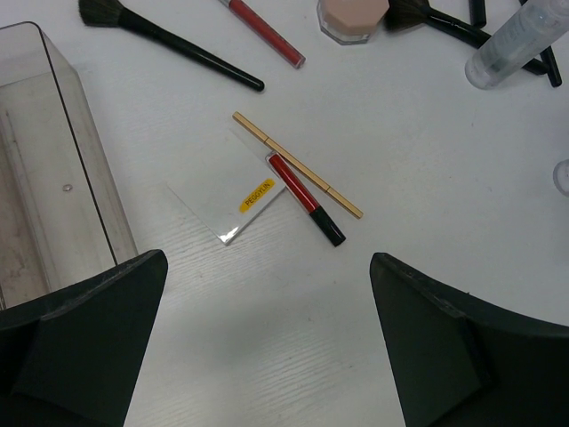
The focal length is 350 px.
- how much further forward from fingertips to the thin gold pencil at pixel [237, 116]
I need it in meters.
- 0.196 m.
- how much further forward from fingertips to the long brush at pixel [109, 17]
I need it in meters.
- 0.265 m.
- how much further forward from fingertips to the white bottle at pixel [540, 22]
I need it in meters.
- 0.214 m.
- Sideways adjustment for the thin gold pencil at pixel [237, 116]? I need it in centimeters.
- Left 3.6 cm.
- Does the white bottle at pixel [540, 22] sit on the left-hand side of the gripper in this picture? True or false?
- False.
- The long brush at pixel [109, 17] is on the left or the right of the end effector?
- Left.
